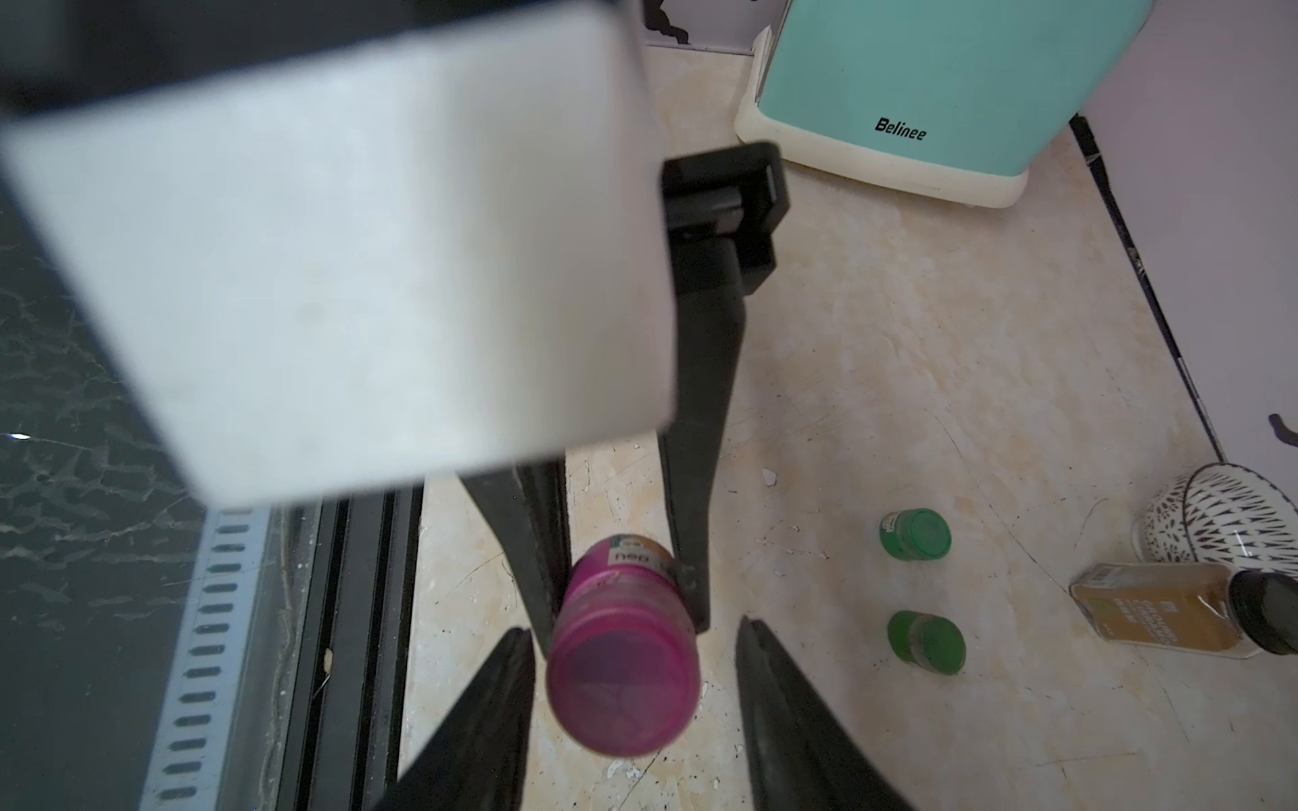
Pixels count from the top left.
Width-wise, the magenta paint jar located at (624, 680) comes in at 3.1cm.
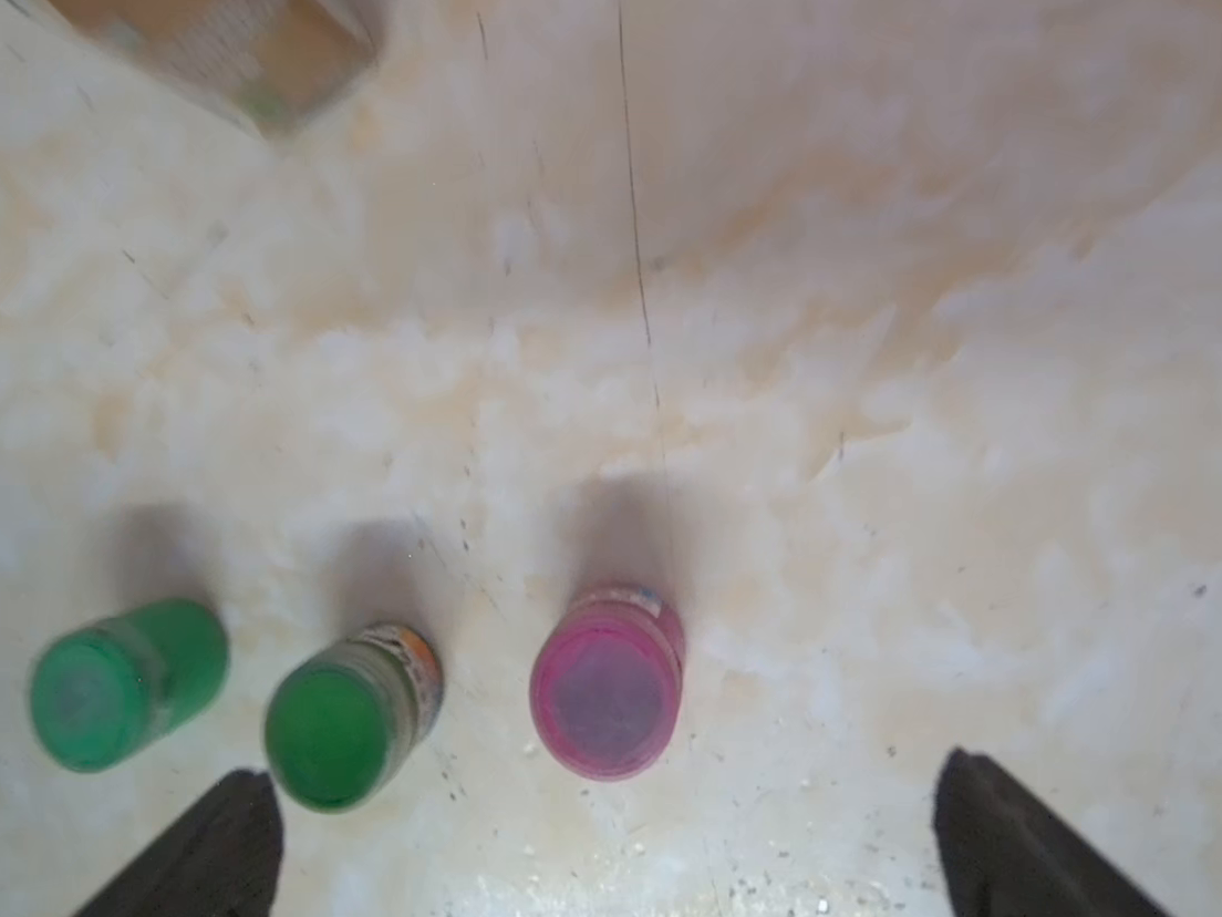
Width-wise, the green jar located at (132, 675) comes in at 3.2cm.
